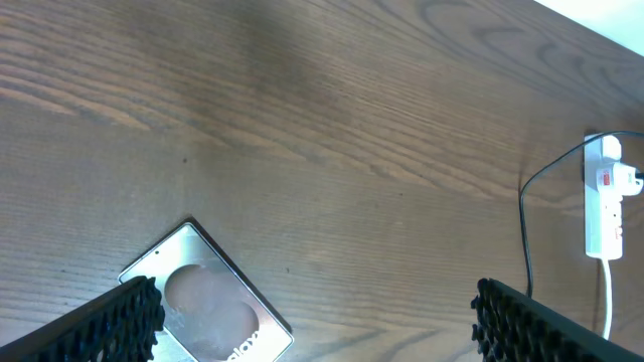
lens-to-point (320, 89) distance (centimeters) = 38.6
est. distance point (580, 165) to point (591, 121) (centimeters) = 9.5
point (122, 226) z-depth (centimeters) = 29.6
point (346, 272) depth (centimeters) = 37.6
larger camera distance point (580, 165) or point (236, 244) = point (580, 165)
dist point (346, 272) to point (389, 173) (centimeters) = 13.2
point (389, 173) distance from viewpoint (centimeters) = 41.2
